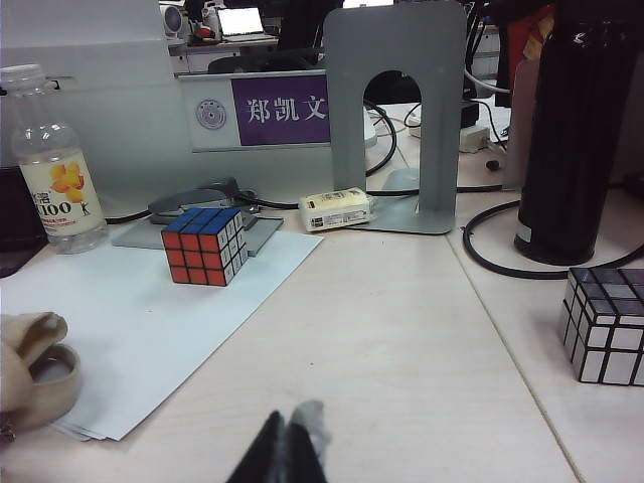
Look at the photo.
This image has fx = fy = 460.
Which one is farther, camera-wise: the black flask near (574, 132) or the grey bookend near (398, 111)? I think the grey bookend.
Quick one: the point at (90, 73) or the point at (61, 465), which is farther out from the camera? It would be the point at (90, 73).
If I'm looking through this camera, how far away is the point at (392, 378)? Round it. Estimated at 32 cm.
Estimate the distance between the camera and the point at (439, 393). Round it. I'd estimate 31 cm.
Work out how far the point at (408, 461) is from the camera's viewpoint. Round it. Depth: 26 cm.
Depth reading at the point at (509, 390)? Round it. Roughly 30 cm.
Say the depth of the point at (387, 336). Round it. It's roughly 36 cm from the lens.
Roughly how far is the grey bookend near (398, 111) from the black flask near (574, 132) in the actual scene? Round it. Around 70 cm.
